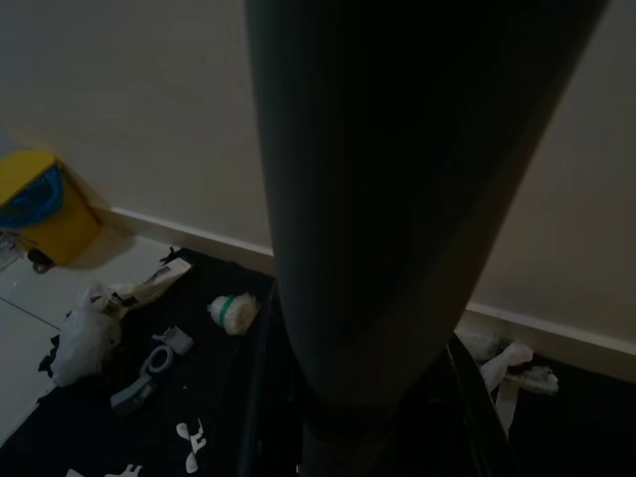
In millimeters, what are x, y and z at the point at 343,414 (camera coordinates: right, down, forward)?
(4, 31, 71)

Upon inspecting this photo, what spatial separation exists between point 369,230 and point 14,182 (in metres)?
1.113

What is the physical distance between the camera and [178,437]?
660mm

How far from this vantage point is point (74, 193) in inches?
39.23

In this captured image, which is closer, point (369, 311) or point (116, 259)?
point (369, 311)

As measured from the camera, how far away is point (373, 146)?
46mm

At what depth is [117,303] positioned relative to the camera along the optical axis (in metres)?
0.834

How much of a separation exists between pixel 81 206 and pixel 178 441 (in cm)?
67.5

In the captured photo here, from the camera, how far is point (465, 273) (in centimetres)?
6.0

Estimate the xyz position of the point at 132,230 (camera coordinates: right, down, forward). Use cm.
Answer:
(-48.6, -2.0, 103.8)

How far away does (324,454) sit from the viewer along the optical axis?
0.081 m

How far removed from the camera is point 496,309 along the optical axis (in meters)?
0.631

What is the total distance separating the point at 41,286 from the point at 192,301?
437mm

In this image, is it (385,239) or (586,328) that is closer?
(385,239)

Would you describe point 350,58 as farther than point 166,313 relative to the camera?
No

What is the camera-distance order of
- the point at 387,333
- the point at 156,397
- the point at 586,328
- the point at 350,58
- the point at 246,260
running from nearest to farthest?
1. the point at 350,58
2. the point at 387,333
3. the point at 586,328
4. the point at 156,397
5. the point at 246,260

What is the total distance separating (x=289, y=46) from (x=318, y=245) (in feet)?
0.085

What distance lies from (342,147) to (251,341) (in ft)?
0.143

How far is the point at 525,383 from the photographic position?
60.7cm

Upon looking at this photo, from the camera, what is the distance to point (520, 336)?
63.5cm

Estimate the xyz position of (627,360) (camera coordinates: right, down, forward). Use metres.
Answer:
(0.445, 0.176, 0.566)

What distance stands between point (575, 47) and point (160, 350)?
836mm

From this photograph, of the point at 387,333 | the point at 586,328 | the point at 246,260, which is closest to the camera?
the point at 387,333
